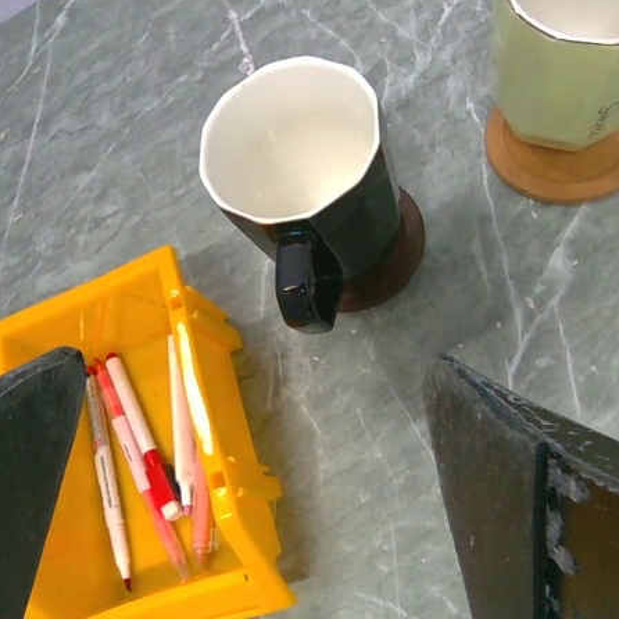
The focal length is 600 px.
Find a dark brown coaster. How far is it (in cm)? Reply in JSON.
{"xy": [368, 292], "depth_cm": 34.4}
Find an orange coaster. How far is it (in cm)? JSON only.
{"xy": [564, 178], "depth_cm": 32.8}
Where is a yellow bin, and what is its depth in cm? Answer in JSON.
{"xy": [118, 314], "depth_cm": 34.3}
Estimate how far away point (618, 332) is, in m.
0.298
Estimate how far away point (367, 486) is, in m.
0.312
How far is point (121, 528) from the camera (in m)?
0.341
